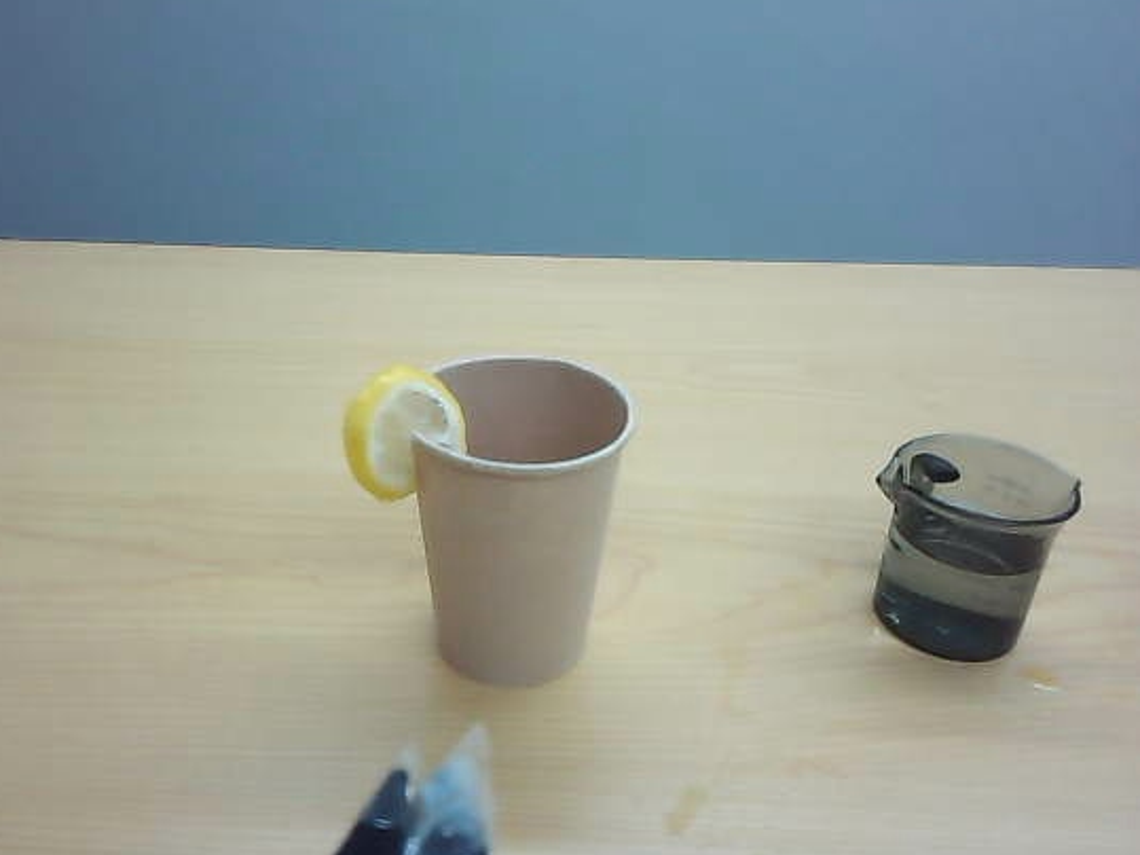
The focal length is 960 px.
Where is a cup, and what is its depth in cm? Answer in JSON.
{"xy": [515, 508], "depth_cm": 27.6}
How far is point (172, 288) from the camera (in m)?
0.638
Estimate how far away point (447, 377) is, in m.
0.322
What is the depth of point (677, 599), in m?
0.365
